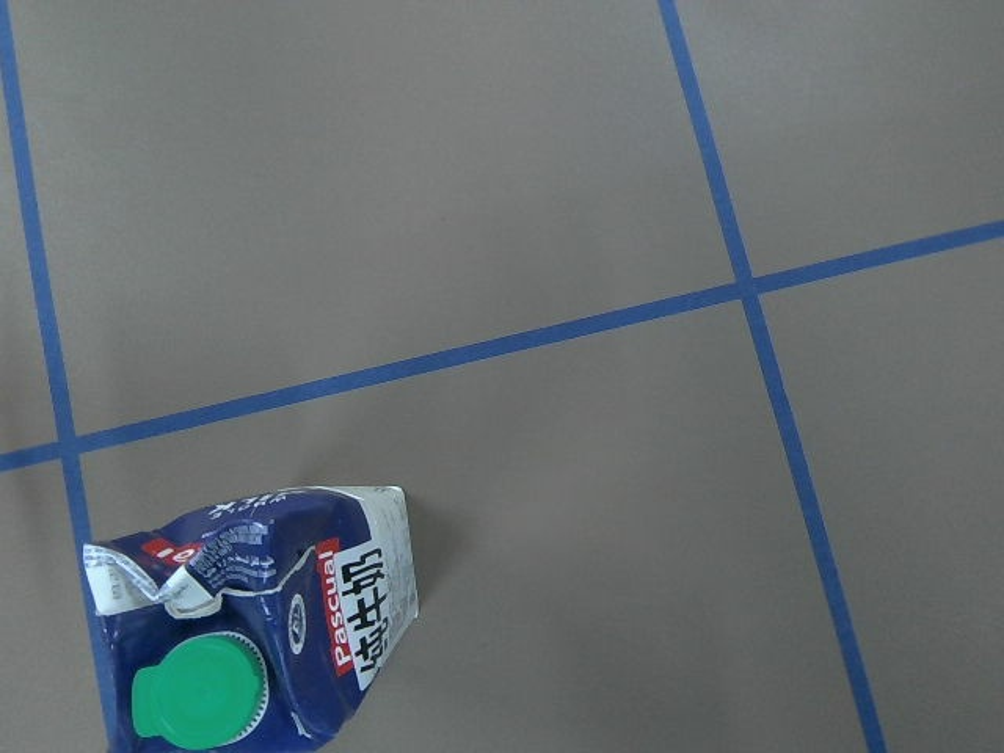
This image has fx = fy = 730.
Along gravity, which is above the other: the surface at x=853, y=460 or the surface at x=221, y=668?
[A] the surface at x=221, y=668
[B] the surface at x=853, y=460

[A]

